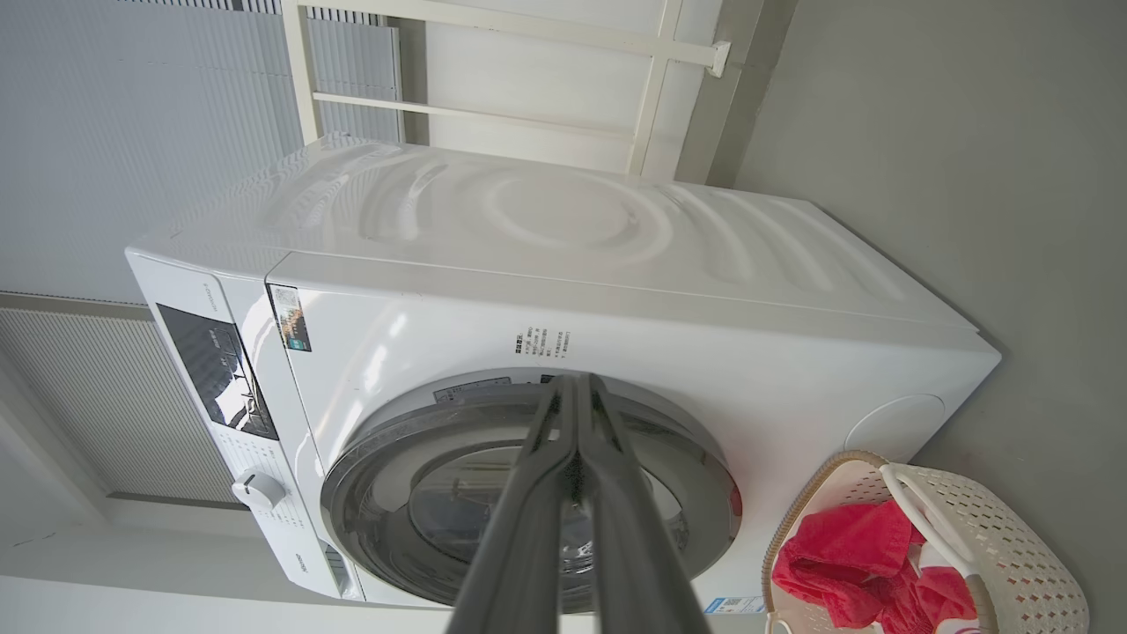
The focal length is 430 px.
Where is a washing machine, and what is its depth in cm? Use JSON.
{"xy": [405, 278], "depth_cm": 38.6}
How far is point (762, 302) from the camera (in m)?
0.423
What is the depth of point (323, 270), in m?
0.380
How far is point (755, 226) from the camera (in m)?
0.582
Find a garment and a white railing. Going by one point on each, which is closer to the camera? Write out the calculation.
Garment: pixel (843, 566), depth ≈ 42.1 cm
White railing: pixel (659, 45), depth ≈ 97.8 cm
Comparison: 42.1 < 97.8
Closer to the camera: garment
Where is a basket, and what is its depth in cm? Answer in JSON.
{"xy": [1023, 586], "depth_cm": 29.8}
